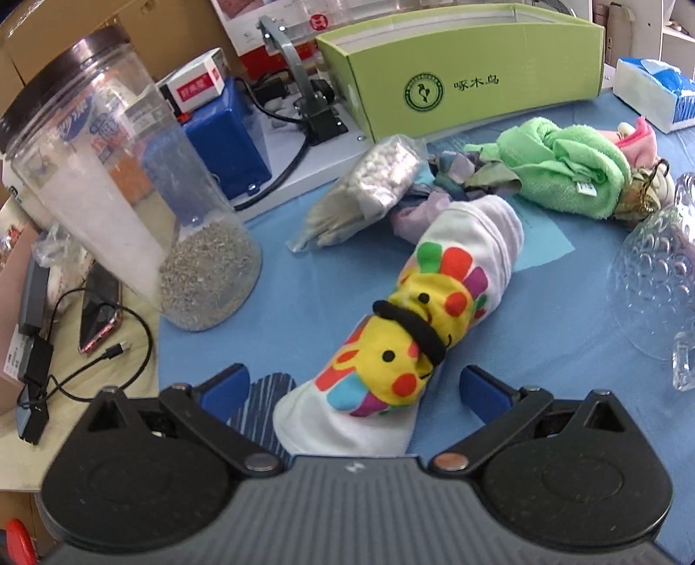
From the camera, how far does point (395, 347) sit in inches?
4.95

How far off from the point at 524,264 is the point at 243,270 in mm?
182

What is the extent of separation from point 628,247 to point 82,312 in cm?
50.4

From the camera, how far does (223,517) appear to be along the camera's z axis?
0.134 ft

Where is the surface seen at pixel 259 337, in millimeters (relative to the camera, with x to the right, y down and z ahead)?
(-63, 31, 199)

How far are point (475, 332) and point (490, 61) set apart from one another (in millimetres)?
218

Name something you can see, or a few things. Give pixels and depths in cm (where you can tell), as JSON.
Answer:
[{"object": "black hair band", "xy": [413, 330]}, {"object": "big plastic jar", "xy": [109, 196], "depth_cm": 12.0}, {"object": "pellet bag", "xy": [374, 183], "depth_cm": 17.2}, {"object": "rolled white sock", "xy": [456, 244], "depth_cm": 13.6}, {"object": "blue tablecloth", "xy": [261, 313], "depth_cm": 20.9}]

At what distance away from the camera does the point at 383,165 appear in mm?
176

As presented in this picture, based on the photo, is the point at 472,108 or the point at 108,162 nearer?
the point at 108,162

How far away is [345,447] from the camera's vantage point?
0.376ft

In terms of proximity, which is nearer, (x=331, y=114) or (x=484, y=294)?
(x=484, y=294)

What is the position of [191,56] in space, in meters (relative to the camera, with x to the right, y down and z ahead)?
(-0.247, -0.345, 0.339)

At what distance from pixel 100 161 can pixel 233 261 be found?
0.111 metres

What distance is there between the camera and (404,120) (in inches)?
9.19

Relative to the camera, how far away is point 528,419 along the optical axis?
0.241 feet

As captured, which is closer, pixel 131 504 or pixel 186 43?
pixel 131 504

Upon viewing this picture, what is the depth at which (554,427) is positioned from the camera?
7.9 cm

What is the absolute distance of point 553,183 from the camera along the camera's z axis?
17.5 cm
